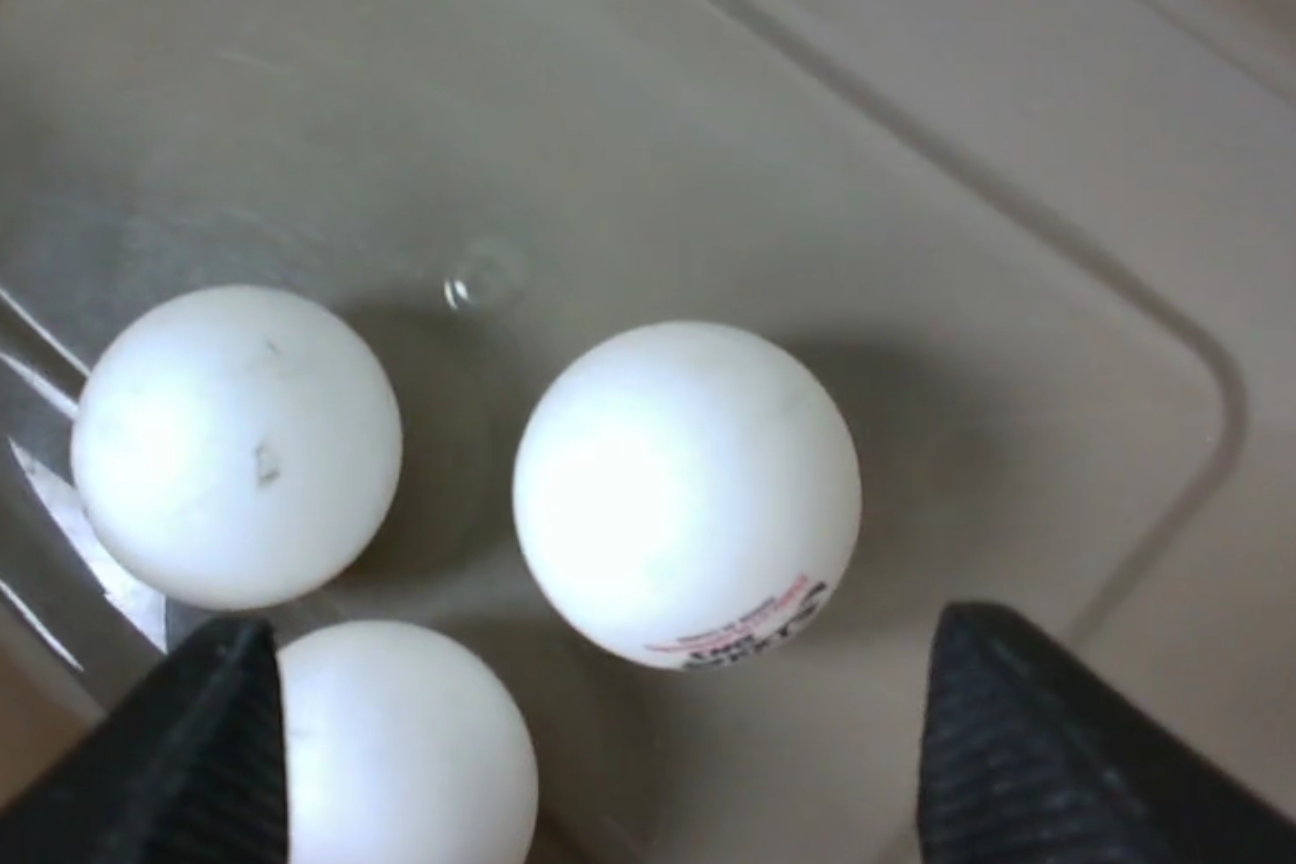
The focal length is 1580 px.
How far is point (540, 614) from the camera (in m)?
0.21
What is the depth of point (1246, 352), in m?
0.19
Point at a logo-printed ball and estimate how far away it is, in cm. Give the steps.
Pixel: (683, 493)
Edges: (662, 322), (711, 665)
Size in the image = √((711 - 662)² + (665 - 322)²) = 346 px
Real size ≈ 3.8 cm
Depth = focal length · real size / size in the image = 1580 · 3.8 / 346 = 17.4 cm
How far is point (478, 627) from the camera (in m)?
0.21
